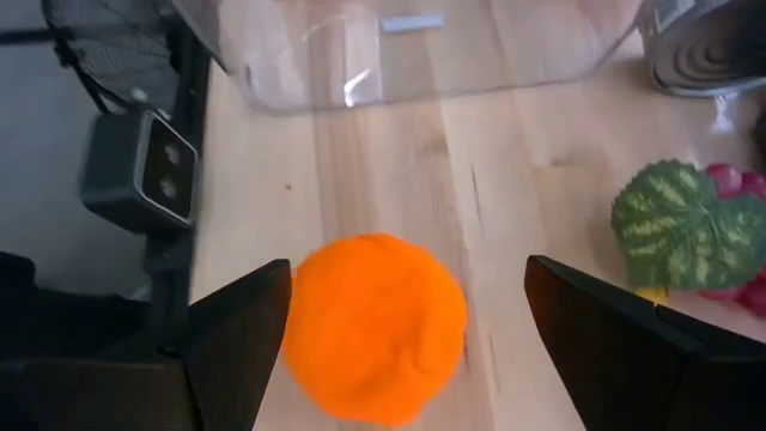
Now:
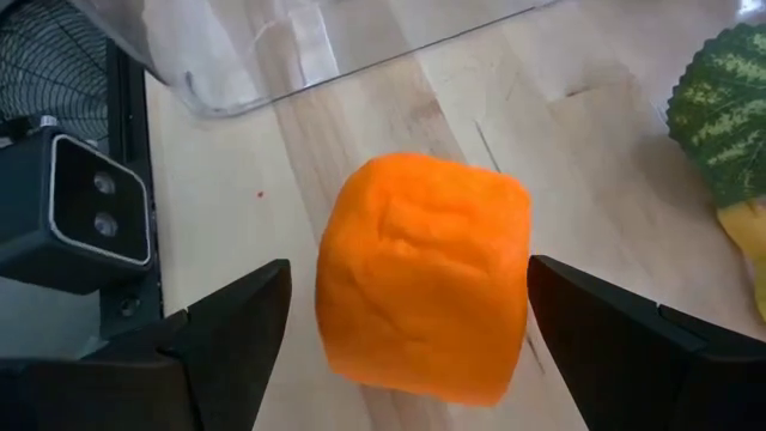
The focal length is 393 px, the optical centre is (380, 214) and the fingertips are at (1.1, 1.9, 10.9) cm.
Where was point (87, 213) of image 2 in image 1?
[159, 177]
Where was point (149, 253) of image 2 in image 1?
[190, 213]
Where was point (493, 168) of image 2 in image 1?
[475, 206]
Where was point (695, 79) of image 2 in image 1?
[635, 189]
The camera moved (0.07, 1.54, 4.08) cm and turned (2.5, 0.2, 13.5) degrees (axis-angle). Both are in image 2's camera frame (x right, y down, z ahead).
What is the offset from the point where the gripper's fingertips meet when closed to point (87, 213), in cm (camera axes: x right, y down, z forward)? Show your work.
Same point in image 1: (159, 177)
Lens distortion: small
With the camera's turn undone = (159, 177) rotated by (-2.5, -0.2, -13.5) degrees = (157, 247)
Parallax in x = 157 - 87 = 70 px
Pixels from centre = 157 - 380 = -223 px
Depth = (focal length * move right - pixels from centre * move ahead) / parallax = (393 * 0.07 - (-223) * 4.08) / 70 = (27.51 - (-909.84)) / 70 = 937.35 / 70 = 13.4 cm
Right of the camera = (x - centre x) * depth / focal length = (87 - 380) * 13.4 / 393 = -10.0 cm
Down from the camera = (y - centre y) * depth / focal length = (213 - 214) * 13.4 / 393 = 0.0 cm
From the fingertips = (right, down, depth) - fingertips = (-10.0, 0.0, 13.4) - (1.1, 1.9, 10.9) = (-11.1, -1.9, 2.5) cm
Is that point where the fingertips would close? no
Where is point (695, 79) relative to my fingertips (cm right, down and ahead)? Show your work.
Same point in image 1: (635, 189)
Lens distortion: small
With the camera's turn undone = (635, 189) rotated by (-2.5, -0.2, -13.5) degrees = (621, 148)
Parallax in x = 621 - 695 = -74 px
Pixels from centre = 621 - 380 = 241 px
Depth = (focal length * move right - pixels from centre * move ahead) / parallax = (393 * 0.07 - 241 * 4.08) / (-74) = (27.51 - 983.28) / (-74) = -955.77 / (-74) = 12.9 cm
Right of the camera: about 10.5 cm
Down from the camera: about -4.5 cm
From the fingertips = (right, down, depth) - fingertips = (10.5, -4.5, 12.9) - (1.1, 1.9, 10.9) = (9.4, -6.4, 2.0) cm
Is that point where the fingertips would close? no
